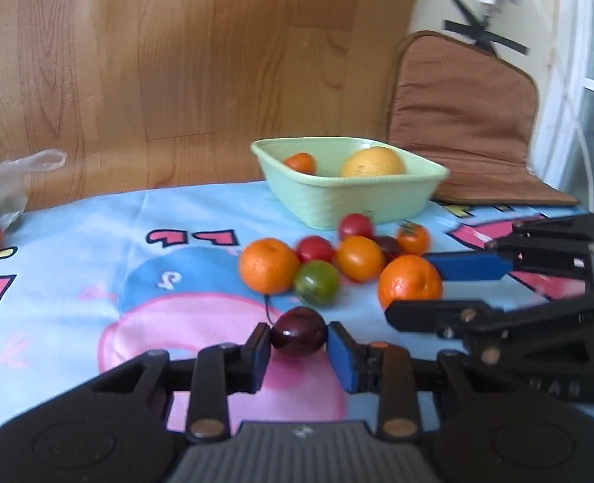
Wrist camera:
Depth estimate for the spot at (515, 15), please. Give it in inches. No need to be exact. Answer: 16 inches.
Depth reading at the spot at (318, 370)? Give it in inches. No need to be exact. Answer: 6 inches.
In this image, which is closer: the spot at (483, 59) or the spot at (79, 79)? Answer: The spot at (79, 79).
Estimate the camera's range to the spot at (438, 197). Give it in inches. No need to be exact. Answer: 15 inches.
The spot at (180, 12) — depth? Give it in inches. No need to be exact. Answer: 12 inches.
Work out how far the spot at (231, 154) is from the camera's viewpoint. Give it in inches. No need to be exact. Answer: 16 inches.
